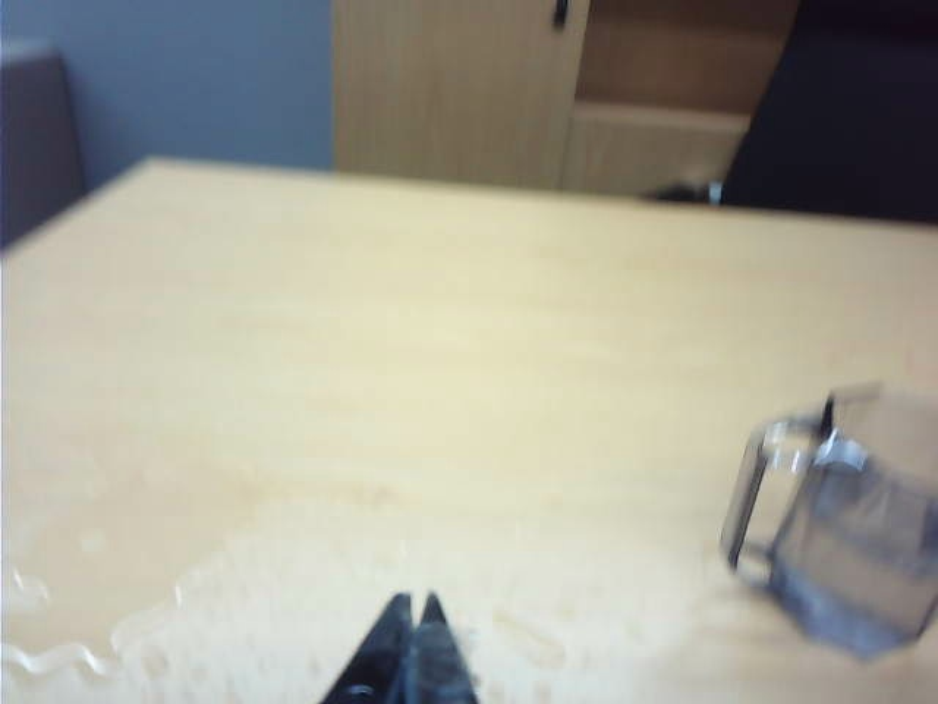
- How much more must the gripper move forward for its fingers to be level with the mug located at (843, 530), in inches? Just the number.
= 5.6
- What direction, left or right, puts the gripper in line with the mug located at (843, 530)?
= right
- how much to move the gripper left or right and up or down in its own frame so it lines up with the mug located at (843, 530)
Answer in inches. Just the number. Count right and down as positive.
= 6.2, 4.6
